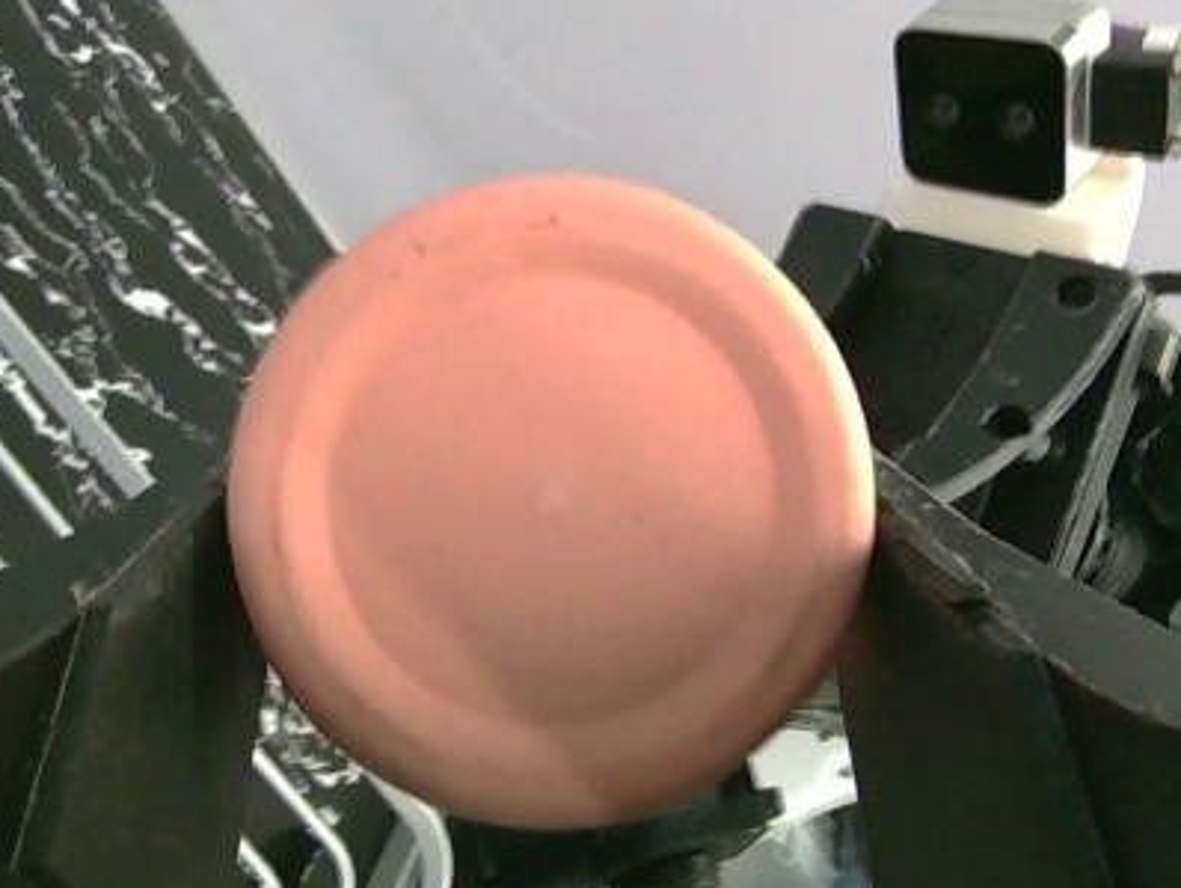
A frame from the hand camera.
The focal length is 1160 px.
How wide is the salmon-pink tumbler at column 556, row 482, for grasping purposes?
2.3 inches
